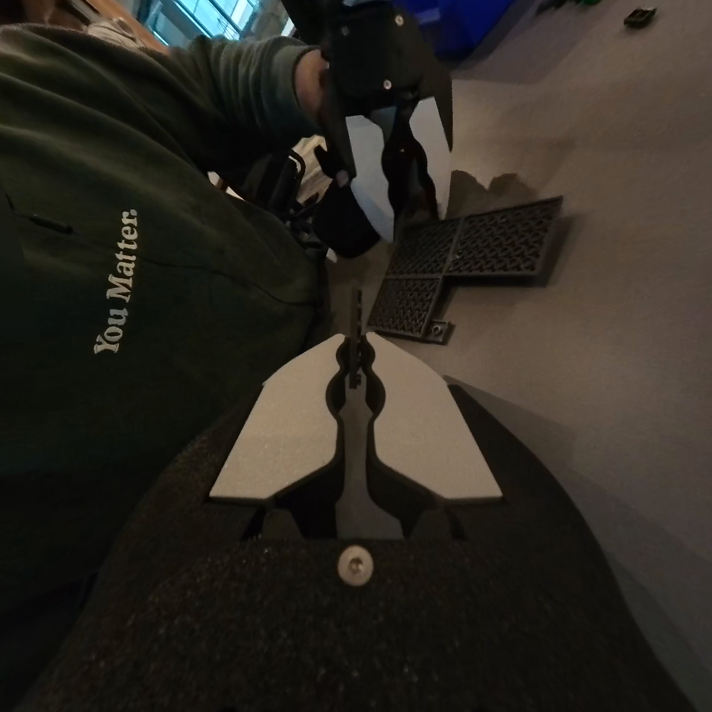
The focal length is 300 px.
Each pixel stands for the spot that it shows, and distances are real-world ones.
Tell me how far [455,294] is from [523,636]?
0.204m

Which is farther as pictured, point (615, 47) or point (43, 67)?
point (43, 67)

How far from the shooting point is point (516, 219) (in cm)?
19.3

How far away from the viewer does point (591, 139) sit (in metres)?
0.189

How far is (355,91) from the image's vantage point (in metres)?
0.213

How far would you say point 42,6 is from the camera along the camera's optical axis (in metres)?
3.265

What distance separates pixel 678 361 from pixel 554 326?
5.0 cm

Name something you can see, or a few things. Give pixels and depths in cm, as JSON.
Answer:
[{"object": "thin plate", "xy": [356, 308], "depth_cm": 13.6}, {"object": "blue bin", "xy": [462, 27], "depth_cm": 30.4}]

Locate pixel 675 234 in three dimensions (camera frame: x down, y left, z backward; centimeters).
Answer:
(-5.8, -15.2, -14.2)

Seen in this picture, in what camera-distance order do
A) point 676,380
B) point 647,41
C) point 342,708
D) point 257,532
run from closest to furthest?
point 342,708 → point 257,532 → point 676,380 → point 647,41

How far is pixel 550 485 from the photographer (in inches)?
2.60

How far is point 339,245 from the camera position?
348mm

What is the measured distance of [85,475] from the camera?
20.6 cm

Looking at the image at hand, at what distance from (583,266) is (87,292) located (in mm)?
321

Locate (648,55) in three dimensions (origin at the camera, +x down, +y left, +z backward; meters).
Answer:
(-0.185, -0.180, -0.184)

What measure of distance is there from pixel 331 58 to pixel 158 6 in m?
6.463

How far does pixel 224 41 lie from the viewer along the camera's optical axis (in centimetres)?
33.6
